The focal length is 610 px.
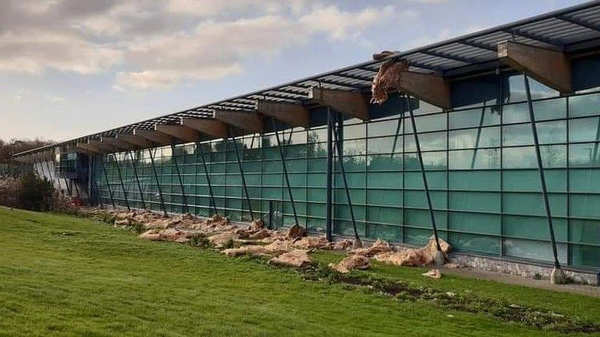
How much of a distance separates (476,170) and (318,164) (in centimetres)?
1058

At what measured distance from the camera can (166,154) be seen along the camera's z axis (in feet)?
168

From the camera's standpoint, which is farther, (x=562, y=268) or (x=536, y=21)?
(x=562, y=268)

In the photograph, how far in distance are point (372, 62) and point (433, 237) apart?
7.70 metres

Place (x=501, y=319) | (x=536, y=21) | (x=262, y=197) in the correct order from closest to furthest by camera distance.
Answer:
1. (x=501, y=319)
2. (x=536, y=21)
3. (x=262, y=197)

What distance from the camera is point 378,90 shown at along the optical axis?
23.1 meters

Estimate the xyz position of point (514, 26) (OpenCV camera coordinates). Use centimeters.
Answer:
(616, -408, 1747)

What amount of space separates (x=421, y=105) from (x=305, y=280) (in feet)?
36.6

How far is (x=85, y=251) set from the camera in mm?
22062

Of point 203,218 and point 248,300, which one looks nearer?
point 248,300

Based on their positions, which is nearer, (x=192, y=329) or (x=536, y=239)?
(x=192, y=329)

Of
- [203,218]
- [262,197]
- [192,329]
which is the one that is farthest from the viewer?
[203,218]

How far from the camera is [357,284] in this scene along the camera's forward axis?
701 inches

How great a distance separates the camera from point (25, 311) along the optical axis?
373 inches

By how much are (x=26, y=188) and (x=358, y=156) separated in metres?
31.9

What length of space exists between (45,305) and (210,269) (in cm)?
966

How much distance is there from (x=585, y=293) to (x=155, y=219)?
33250mm

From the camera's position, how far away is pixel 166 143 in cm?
4988

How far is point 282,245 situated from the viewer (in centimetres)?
2738

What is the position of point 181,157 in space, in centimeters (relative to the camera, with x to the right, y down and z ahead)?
(-952, -89, 4862)

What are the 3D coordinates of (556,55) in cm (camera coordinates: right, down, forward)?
(836, -369, 1983)

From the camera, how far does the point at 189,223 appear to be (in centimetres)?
4188

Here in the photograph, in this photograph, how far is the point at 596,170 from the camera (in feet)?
64.0
